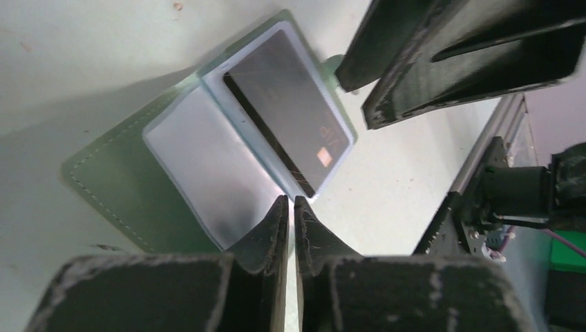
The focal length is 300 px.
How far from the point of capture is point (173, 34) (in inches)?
5.61

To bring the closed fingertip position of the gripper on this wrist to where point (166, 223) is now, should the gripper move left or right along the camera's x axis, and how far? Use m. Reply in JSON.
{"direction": "left", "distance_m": 0.056}

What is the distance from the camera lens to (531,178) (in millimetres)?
341

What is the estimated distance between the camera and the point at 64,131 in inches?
4.46

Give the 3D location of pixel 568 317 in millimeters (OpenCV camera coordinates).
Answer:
(521, 285, 563)

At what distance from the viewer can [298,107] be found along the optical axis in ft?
0.568

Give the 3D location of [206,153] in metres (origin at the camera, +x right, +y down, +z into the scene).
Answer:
(-0.041, -0.006, 0.137)

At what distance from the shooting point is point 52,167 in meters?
0.111

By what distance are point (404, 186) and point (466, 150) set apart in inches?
6.27

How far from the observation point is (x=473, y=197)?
0.352 meters

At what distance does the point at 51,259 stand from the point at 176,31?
11.1 cm

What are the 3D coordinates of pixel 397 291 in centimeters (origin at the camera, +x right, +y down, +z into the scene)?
(1.1, 1.3, 3.1)

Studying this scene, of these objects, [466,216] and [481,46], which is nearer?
[481,46]

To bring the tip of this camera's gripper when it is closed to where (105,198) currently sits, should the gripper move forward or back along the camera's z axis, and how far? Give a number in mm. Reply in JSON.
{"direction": "back", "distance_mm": 30}

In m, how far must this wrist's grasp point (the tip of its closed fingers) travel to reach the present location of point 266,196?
0.016

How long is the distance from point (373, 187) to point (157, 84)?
0.174m

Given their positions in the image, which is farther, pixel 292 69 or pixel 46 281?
pixel 292 69

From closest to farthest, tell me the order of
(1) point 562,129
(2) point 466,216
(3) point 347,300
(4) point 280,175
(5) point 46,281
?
(3) point 347,300 < (5) point 46,281 < (4) point 280,175 < (2) point 466,216 < (1) point 562,129

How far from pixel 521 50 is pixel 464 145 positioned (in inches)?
10.97

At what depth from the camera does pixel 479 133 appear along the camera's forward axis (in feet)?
1.336

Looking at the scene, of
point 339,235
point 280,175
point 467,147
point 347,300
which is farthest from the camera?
point 467,147

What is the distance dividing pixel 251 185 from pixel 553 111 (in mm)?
665

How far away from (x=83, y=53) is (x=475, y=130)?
43.1 centimetres

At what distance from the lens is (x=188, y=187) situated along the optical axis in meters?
0.131

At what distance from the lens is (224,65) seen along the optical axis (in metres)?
0.144

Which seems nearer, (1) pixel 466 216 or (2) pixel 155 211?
(2) pixel 155 211

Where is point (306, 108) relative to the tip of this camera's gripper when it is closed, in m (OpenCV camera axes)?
(0.009, -0.052, 0.028)
